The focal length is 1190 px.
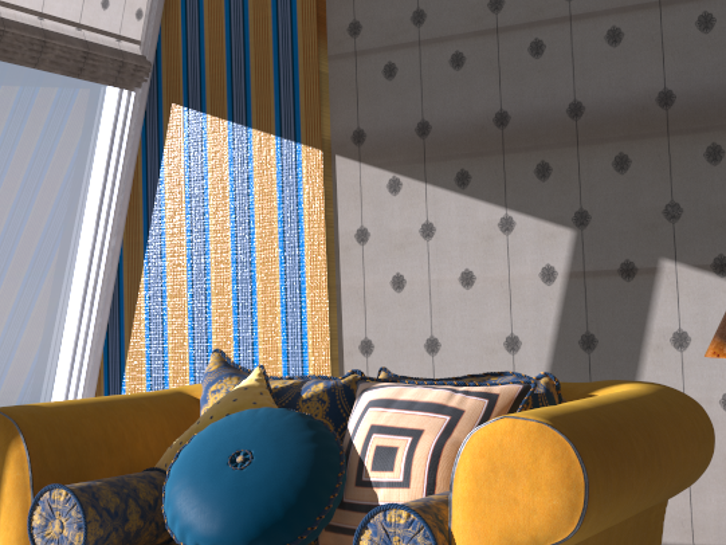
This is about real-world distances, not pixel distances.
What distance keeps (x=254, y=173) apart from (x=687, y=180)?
75.5 inches

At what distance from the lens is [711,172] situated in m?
4.40

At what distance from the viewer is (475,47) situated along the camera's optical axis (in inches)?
191

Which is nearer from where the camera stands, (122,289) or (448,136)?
(448,136)

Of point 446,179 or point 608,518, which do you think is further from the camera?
point 446,179

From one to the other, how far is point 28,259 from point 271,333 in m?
25.7

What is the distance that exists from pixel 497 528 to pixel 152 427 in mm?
1449

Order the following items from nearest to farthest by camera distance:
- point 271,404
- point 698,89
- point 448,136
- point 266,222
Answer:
point 271,404
point 698,89
point 448,136
point 266,222

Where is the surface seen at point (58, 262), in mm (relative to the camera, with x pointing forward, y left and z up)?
(30216, 7783, 258)

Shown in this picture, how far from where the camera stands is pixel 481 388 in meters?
3.04

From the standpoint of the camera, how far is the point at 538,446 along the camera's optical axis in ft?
7.90

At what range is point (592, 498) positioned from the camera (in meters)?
2.38

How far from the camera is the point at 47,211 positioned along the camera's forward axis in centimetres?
3002

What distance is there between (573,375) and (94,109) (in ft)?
91.1

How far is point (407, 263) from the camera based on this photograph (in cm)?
499

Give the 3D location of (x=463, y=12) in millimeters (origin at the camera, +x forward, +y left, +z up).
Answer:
(4886, -415, 1073)

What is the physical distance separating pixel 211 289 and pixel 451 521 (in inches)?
121

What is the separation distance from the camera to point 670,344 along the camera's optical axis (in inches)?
176

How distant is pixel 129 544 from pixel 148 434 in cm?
46

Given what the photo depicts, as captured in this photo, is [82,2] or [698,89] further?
[82,2]

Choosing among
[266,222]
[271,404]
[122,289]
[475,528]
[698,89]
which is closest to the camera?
[475,528]

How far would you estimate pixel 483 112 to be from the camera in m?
4.84

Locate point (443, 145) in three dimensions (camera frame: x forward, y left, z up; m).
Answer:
(4.92, -0.33, 0.53)
